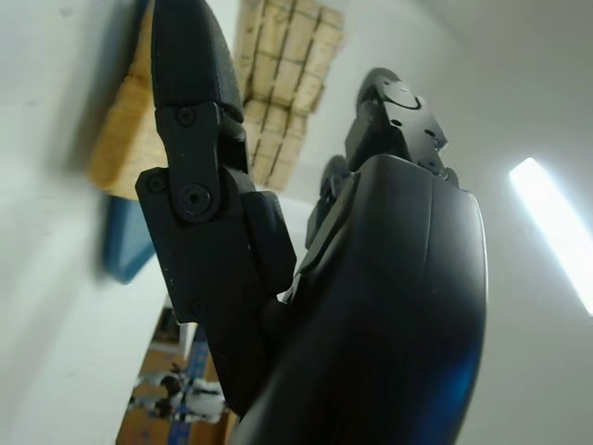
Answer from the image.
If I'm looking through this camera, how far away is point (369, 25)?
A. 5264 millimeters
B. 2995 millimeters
B
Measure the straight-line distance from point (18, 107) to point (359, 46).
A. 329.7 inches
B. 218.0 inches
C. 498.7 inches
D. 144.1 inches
D
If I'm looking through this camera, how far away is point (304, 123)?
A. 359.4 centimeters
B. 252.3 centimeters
A
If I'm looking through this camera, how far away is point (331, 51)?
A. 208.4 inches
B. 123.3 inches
B
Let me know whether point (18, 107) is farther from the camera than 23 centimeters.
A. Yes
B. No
B
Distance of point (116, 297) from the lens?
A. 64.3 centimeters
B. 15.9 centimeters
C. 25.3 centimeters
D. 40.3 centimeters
C
